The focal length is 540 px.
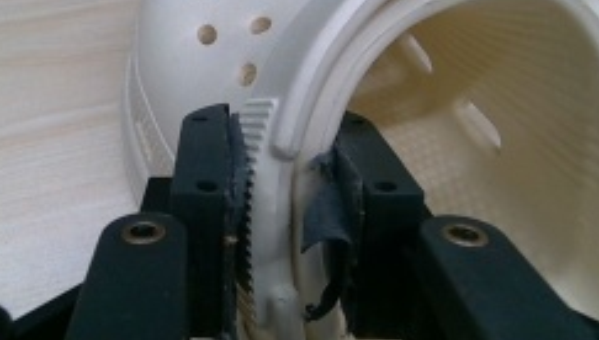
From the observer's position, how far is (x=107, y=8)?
0.763ft

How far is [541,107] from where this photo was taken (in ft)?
0.50

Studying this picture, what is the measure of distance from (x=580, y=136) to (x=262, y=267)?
0.10 metres

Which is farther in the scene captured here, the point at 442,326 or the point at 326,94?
the point at 326,94

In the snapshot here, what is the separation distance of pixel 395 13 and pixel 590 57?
51 mm

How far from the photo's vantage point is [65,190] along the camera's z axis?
0.18 m

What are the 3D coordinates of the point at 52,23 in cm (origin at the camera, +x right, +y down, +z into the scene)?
(-11.1, -6.6, 22.4)

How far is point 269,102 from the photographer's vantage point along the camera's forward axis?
91 mm

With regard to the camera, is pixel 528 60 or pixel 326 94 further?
pixel 528 60

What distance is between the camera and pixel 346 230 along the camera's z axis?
3.31 inches

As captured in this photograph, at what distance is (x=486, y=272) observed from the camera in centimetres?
6.9

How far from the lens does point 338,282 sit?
86 mm

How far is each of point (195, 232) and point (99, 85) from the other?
152 millimetres

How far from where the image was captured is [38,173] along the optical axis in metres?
0.18

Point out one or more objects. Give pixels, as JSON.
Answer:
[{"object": "clog", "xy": [287, 16]}]

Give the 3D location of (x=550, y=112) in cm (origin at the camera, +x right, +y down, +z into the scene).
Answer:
(6.5, -1.5, 14.8)

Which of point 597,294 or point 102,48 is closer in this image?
point 597,294

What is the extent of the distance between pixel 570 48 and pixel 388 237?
0.07 metres
